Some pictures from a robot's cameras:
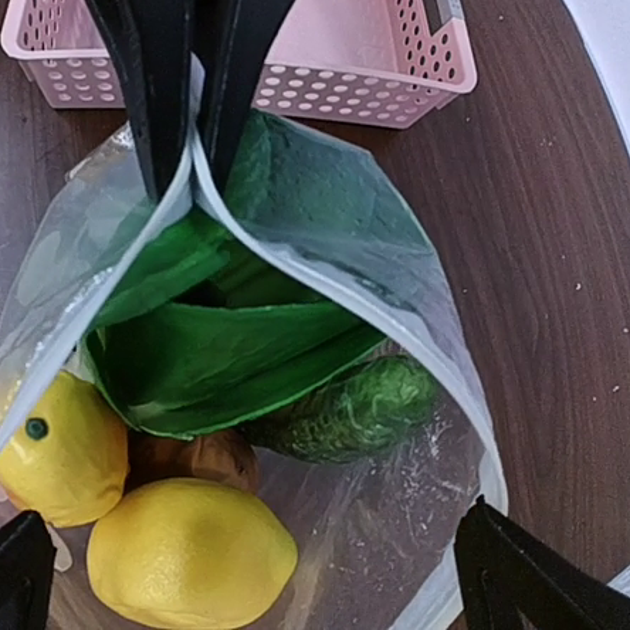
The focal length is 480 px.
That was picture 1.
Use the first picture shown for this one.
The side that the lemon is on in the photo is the left.
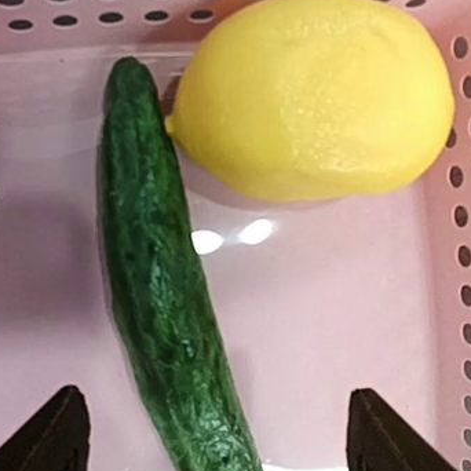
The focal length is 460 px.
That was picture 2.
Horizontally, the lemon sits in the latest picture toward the right.
